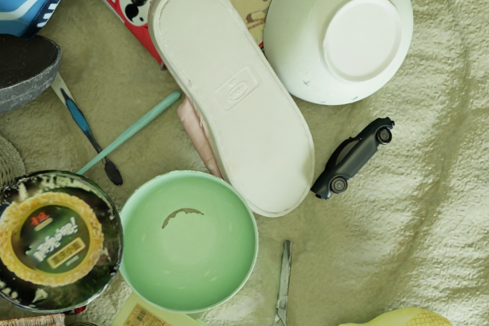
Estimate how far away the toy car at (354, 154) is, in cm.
65.8
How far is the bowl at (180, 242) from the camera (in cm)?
65.9
